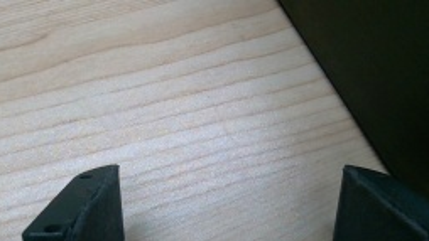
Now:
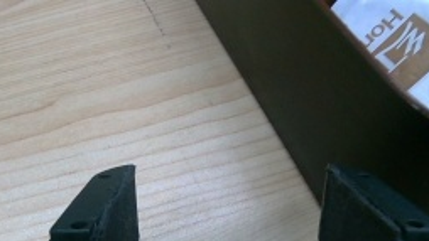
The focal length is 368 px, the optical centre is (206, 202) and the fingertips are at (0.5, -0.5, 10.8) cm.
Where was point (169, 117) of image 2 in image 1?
[192, 53]
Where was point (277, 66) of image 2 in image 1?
out of view
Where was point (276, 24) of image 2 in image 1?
out of view
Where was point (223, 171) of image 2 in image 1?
[261, 120]
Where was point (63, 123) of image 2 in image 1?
[59, 61]
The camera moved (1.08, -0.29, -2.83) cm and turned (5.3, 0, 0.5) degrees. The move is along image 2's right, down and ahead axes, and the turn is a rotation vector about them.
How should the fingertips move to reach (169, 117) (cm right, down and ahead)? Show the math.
Match in image 1: (192, 53)
Lens distortion: small
Without the rotation = (192, 53) rotated by (-5.3, 0, -0.5) degrees = (191, 91)
Shift in y = 91 - 117 = -26 px
Pixels from centre = 91 - 202 = -111 px
Depth = (focal length · move down - pixels from centre · move ahead) / shift = (368 · (-0.29) - (-111) · (-2.83)) / (-26) = (-106.72 - 314.13) / (-26) = -420.85 / (-26) = 16.2 cm
Right of the camera = (x - centre x) · depth / focal length = (169 - 206) · 16.2 / 368 = -1.6 cm
Down from the camera = (y - centre y) · depth / focal length = (117 - 202) · 16.2 / 368 = -3.7 cm
Offset = (right, down, depth) - fingertips = (-1.6, -3.7, 16.2) - (0.5, -0.5, 10.8) = (-2.1, -3.2, 5.4) cm
Between the fingers? no
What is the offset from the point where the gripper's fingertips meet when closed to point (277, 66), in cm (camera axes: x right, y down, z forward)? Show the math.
Match in image 1: out of view, so can't triangulate
Estimated depth ≈ 14.2 cm
Right of the camera = (x - centre x) · depth / focal length = (277 - 206) · 14.2 / 368 = 2.7 cm
Down from the camera = (y - centre y) · depth / focal length = (66 - 202) · 14.2 / 368 = -5.2 cm
Offset = (right, down, depth) - fingertips = (2.7, -5.2, 14.2) - (0.5, -0.5, 10.8) = (2.2, -4.7, 3.4) cm
Between the fingers? no
